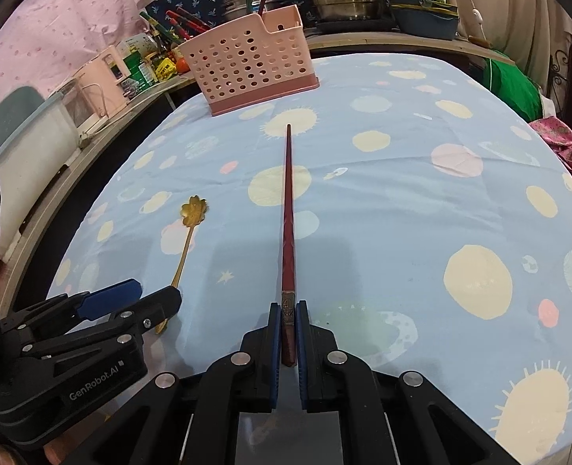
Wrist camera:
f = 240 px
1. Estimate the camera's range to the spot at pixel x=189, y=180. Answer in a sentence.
The camera sees the spot at pixel x=189, y=180 at a depth of 0.248 m.
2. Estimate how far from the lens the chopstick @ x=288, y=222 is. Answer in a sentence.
The camera is separated from the chopstick @ x=288, y=222 by 0.164 m.
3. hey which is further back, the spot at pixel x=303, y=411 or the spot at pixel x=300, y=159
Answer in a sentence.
In terms of distance to the camera, between the spot at pixel x=303, y=411 and the spot at pixel x=300, y=159 the larger belongs to the spot at pixel x=300, y=159.
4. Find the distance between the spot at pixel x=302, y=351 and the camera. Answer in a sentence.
From the lens, the spot at pixel x=302, y=351 is about 0.079 m away.
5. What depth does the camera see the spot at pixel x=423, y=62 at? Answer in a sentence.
The range from the camera to the spot at pixel x=423, y=62 is 0.356 m.
